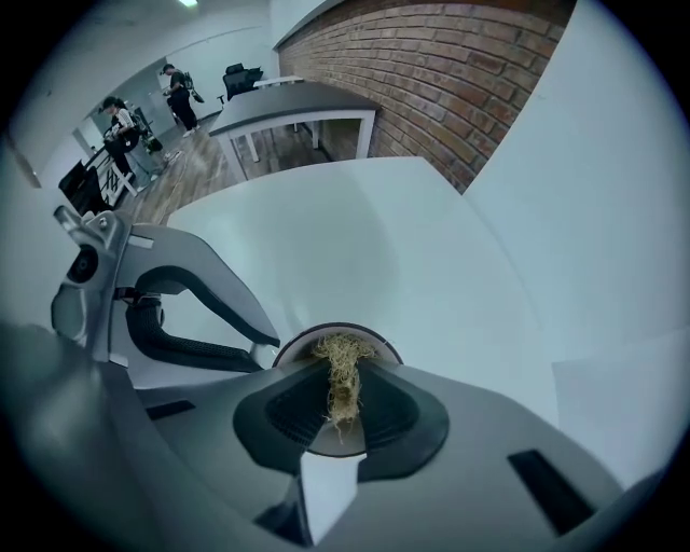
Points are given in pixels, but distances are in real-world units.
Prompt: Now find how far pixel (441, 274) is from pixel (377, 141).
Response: 37.1 inches

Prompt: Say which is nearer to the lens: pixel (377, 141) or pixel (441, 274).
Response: pixel (441, 274)

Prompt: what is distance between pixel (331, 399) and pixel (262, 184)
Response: 13.1 inches

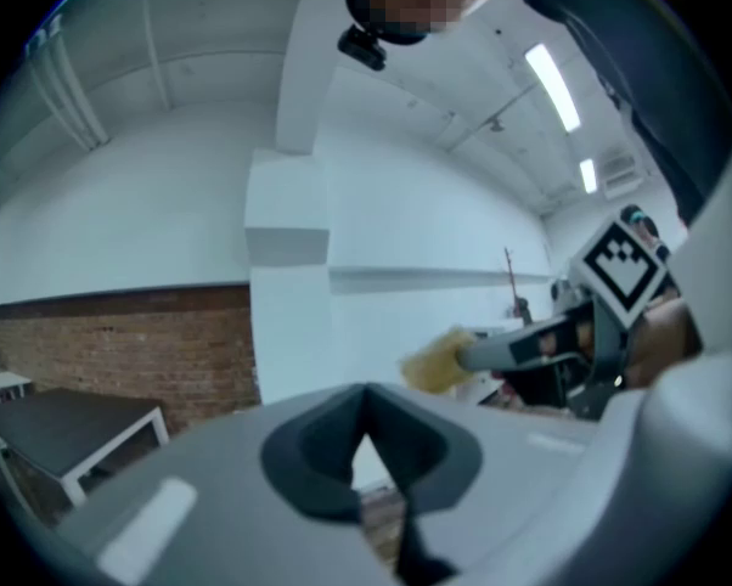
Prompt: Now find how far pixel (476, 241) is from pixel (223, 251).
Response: 85.0 inches

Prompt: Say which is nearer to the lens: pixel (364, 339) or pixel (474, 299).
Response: pixel (364, 339)

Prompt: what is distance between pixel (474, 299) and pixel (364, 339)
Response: 51.0 inches

